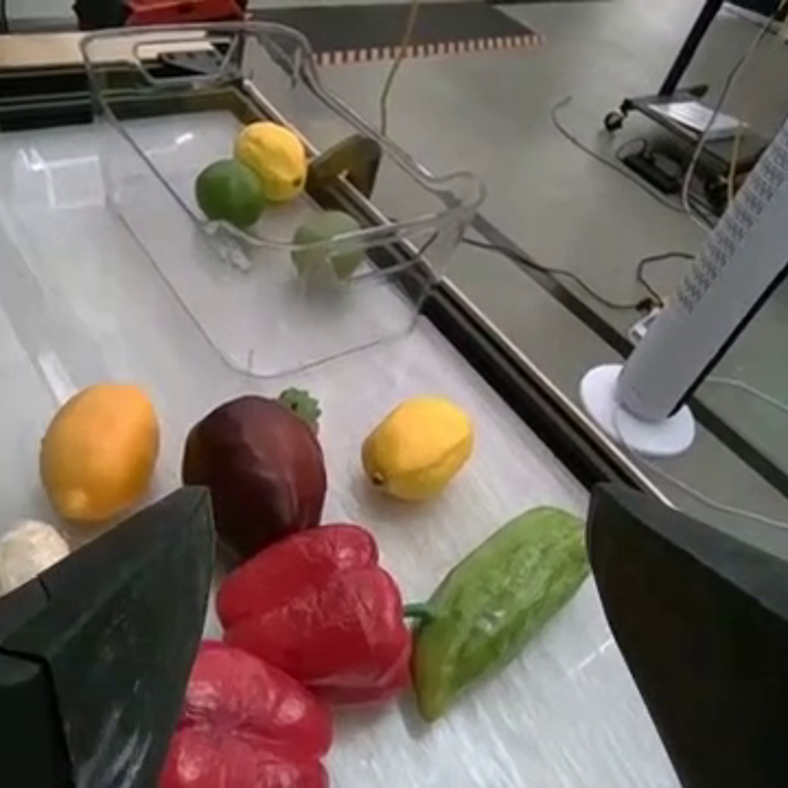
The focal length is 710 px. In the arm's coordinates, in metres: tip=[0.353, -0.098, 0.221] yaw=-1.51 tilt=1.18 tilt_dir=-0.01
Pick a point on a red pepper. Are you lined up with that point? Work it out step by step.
Red pepper: at (309, 605)
Spot straight below the gripper: below the image
Offset right in the image ≈ 0.008 m
Offset up in the image ≈ 0.084 m
Image right, in the arm's axes = (cos(yaw), sin(yaw)) = (cos(-1.51), sin(-1.51)) = (0.061, -0.998)
Image up, in the arm's axes = (-sin(yaw), cos(yaw)) = (0.998, 0.061)
Move = offset right × image right + offset up × image up = 0.008 × (0.061, -0.998) + 0.084 × (0.998, 0.061) = (0.084, -0.003) m
Goal = tip + move = (0.353, -0.098) + (0.084, -0.003) = (0.437, -0.101) m
Length of the move = √(0.084² + (-0.003)²) = 0.084 m
Lined up (within 0.02 m)? 0.084 ≥ 0.02, so no
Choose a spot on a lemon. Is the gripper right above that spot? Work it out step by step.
Lemon: at (416, 449)
Spot straight below the gripper: below the image
Offset right in the image ≈ 0.063 m
Offset up in the image ≈ 0.188 m
Image right, in the arm's axes = (cos(yaw), sin(yaw)) = (cos(-1.51), sin(-1.51)) = (0.061, -0.998)
Image up, in the arm's axes = (-sin(yaw), cos(yaw)) = (0.998, 0.061)
Move = offset right × image right + offset up × image up = 0.063 × (0.061, -0.998) + 0.188 × (0.998, 0.061) = (0.191, -0.051) m
Goal = tip + move = (0.353, -0.098) + (0.191, -0.051) = (0.544, -0.149) m
Length of the move = √(0.191² + (-0.051)²) = 0.198 m
Lined up (within 0.02 m)? 0.198 ≥ 0.02, so no
